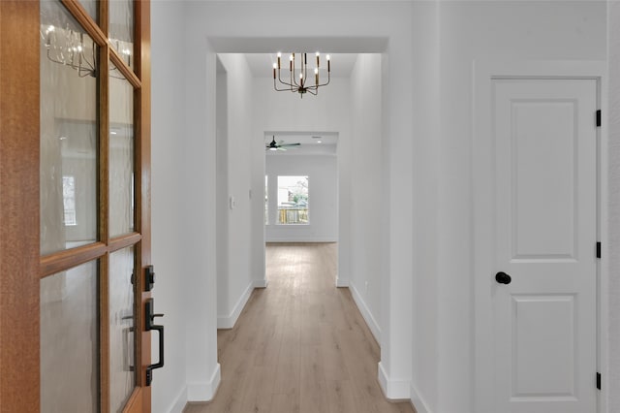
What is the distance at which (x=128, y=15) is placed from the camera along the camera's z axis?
1.11 m

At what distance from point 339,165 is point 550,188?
4400 millimetres

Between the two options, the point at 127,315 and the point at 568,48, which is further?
the point at 568,48

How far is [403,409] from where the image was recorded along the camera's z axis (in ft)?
8.22

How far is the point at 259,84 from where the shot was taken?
5879 millimetres

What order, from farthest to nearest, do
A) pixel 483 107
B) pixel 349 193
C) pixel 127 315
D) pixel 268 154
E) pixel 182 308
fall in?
pixel 268 154, pixel 349 193, pixel 182 308, pixel 483 107, pixel 127 315

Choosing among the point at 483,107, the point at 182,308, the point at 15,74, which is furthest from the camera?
the point at 182,308

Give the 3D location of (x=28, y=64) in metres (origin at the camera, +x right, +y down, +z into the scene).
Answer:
(-0.42, -0.21, 0.59)

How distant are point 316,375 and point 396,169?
5.46 ft

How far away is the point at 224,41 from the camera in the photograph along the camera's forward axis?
8.64 ft

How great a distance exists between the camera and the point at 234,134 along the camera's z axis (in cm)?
448

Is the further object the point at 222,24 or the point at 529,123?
the point at 222,24

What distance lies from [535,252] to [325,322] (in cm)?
259

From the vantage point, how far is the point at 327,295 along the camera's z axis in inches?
218

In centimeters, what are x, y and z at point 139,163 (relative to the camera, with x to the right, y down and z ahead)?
(-50, -13, 115)

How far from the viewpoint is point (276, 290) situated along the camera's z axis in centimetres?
586

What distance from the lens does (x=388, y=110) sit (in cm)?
267

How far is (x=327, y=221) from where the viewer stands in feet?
40.9

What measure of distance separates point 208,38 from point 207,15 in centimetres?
14

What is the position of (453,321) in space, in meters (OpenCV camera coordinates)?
(0.76, 0.61, 2.07)

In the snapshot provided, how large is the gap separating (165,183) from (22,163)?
5.43 ft

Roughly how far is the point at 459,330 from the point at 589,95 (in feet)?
4.86
